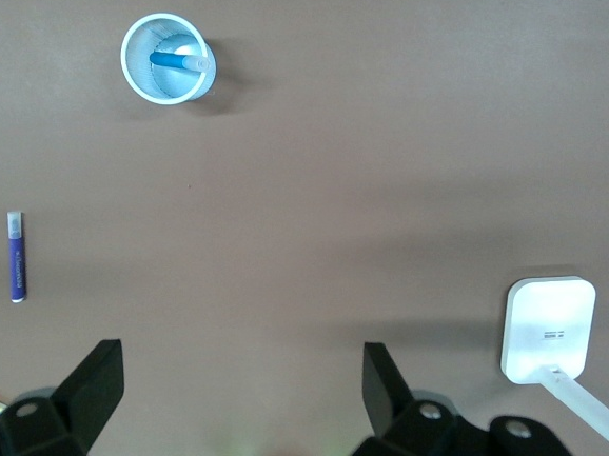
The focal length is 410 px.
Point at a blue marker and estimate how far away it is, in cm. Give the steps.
Location: (15, 230)
Edges: (14, 211), (18, 302)
Span in pixels = sqrt((18 - 14)^2 + (302 - 211)^2) = 91 px
Real span ≈ 13.3 cm
Depth = focal length * real span / span in pixels = 410 * 13.3 / 91 = 59.9 cm
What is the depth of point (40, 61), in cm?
50.6
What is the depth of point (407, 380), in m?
0.618
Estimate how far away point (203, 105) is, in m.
0.520
